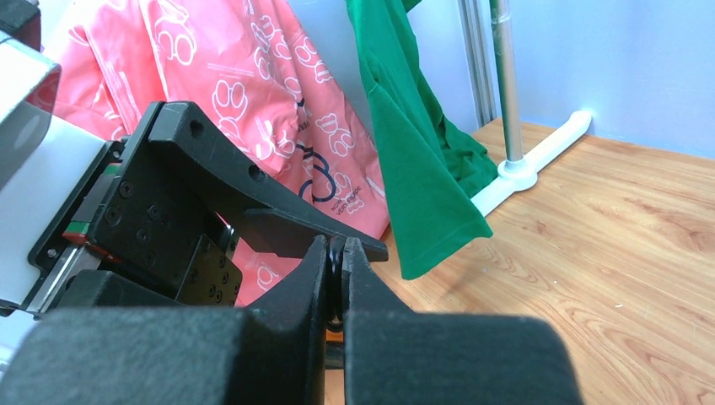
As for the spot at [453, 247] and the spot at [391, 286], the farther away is the spot at [391, 286].
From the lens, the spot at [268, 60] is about 40.9 centimetres away.
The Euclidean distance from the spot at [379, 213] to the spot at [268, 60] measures 27.7 centimetres.
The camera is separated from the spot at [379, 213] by 57.0 centimetres.
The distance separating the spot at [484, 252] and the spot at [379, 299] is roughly 45.3 centimetres.
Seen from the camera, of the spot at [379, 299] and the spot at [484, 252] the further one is the spot at [484, 252].
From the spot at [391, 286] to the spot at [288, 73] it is 32.1 centimetres.
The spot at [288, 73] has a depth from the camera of 48.1 centimetres.
